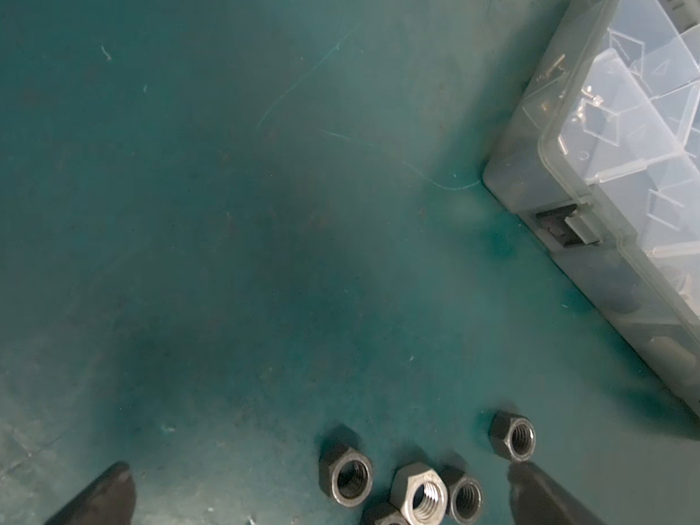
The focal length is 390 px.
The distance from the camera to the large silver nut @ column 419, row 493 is 7 inches.
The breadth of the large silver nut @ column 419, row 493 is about 1 inch.
